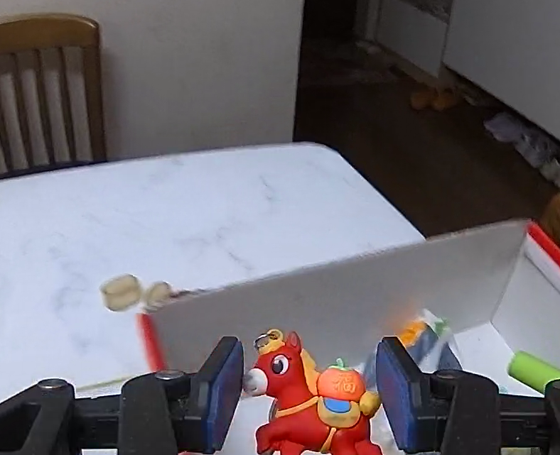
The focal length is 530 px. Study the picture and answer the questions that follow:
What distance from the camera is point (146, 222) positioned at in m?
0.494

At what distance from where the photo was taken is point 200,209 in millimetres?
512

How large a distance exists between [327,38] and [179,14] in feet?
6.441

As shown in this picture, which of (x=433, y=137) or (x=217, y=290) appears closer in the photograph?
(x=217, y=290)

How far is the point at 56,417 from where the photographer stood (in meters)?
0.083

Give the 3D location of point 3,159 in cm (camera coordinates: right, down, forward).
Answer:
(-61.6, -14.9, 106.3)

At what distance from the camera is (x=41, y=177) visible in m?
0.543

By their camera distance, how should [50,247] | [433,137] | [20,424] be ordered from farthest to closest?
[433,137], [50,247], [20,424]

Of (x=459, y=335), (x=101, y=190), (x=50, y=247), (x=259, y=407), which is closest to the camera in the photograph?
(x=259, y=407)

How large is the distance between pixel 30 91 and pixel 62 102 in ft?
0.275

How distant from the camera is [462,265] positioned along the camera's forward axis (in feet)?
1.157

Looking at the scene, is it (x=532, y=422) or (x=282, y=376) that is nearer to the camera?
(x=532, y=422)

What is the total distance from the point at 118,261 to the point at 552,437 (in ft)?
1.365

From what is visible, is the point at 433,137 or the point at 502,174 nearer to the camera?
the point at 502,174

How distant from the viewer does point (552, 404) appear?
0.277 ft

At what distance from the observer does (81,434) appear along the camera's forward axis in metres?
0.092

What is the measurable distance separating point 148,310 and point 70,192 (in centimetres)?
30.8

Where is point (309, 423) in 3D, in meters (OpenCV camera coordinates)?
(0.007, 0.050, 0.129)

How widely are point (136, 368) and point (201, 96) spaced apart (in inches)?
39.30

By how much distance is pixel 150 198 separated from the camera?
0.524m

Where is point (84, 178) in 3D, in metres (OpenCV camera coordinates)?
(-0.211, -0.052, 0.546)

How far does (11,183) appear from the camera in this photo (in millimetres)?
530

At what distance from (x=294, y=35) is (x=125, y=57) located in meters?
0.421
